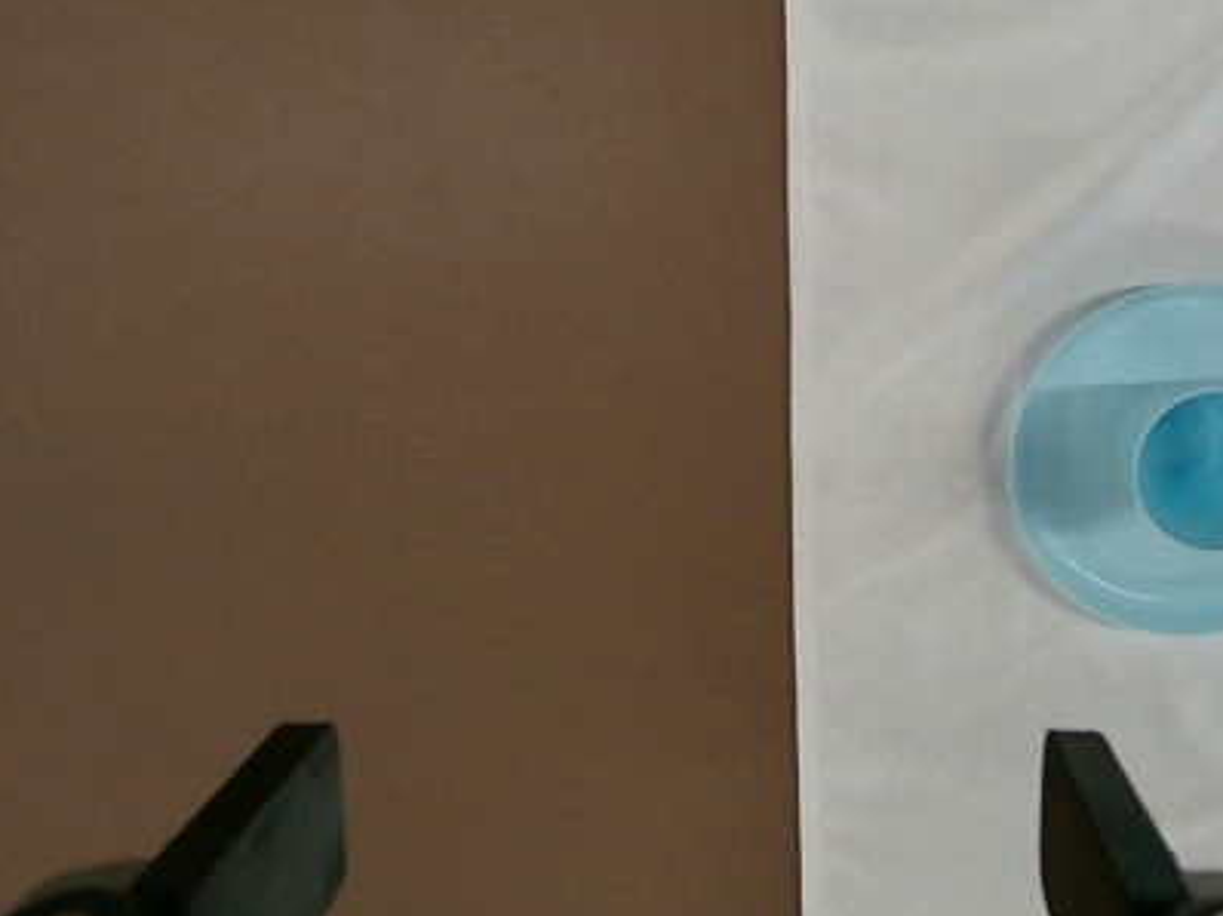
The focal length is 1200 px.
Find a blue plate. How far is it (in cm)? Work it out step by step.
Location: (1190, 459)
Opposite edges: (1190, 287), (1190, 631)
Apparent span = 631 - 287 = 344 px
Real span ≈ 18.3 cm
Depth = focal length × real span / apparent span = 1200 × 18.3 / 344 = 63.8 cm
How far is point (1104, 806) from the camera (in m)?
0.128
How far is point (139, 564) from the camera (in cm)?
65.4
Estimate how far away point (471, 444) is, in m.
0.639
